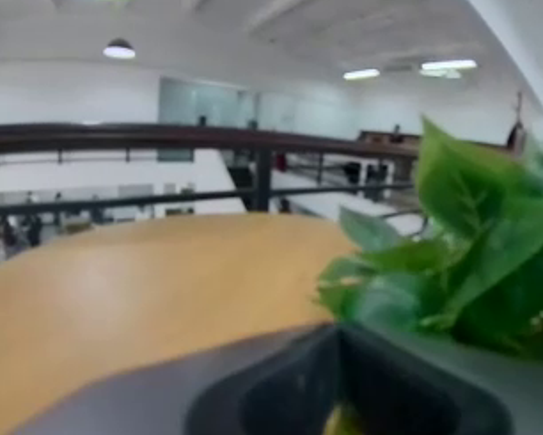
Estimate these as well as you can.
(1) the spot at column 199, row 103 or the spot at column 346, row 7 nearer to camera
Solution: The spot at column 346, row 7 is nearer.
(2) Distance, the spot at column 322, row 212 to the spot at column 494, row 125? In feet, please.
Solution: That's roughly 14.0 feet.
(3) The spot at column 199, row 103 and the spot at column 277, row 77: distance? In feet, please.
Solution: Estimated: 7.2 feet.
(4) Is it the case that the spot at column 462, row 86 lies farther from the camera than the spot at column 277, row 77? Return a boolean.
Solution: false
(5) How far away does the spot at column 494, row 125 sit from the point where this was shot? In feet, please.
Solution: Estimated at 13.8 feet.
